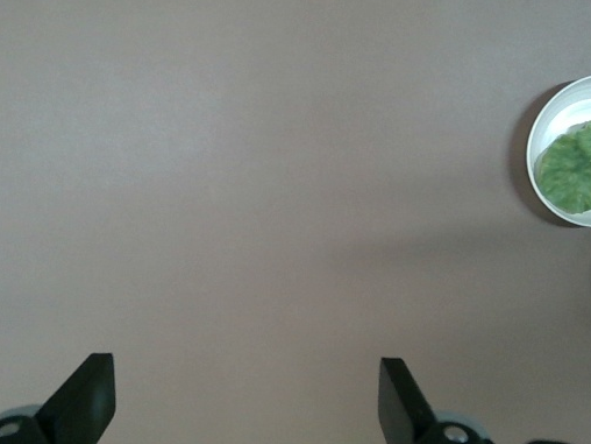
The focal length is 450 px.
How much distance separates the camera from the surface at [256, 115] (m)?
0.604 m
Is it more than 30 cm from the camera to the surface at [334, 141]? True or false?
True
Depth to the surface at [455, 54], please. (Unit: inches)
23.5 in
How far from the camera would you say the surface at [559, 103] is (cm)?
59.0 cm
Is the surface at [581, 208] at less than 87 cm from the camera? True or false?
True
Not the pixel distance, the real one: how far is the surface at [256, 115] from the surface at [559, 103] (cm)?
39.4 cm
